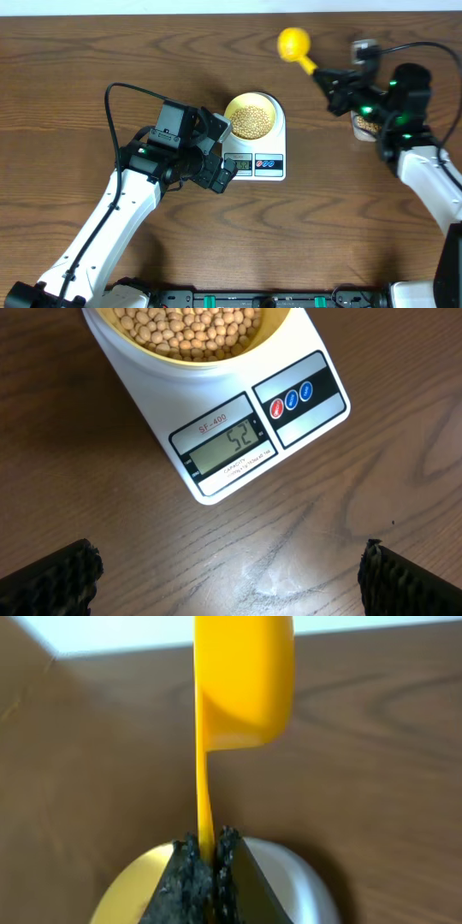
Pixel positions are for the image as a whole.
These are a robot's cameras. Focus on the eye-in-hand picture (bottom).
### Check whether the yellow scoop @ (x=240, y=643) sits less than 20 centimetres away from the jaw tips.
yes

